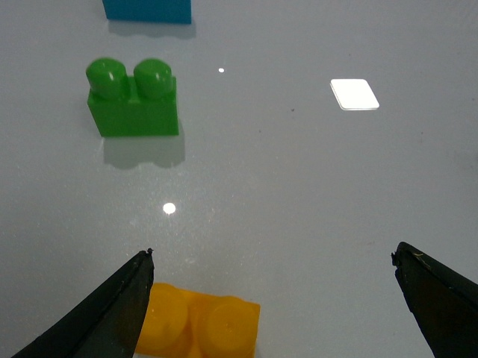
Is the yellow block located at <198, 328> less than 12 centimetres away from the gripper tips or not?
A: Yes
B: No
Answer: A
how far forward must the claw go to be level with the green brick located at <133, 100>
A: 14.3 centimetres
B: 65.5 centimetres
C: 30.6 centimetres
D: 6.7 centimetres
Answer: A
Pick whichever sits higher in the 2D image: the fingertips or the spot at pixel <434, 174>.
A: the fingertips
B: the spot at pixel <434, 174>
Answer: B
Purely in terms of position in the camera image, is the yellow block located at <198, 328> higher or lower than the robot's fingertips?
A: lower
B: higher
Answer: A
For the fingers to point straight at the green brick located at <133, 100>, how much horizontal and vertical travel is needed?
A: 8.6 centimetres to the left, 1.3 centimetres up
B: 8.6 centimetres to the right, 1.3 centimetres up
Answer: A
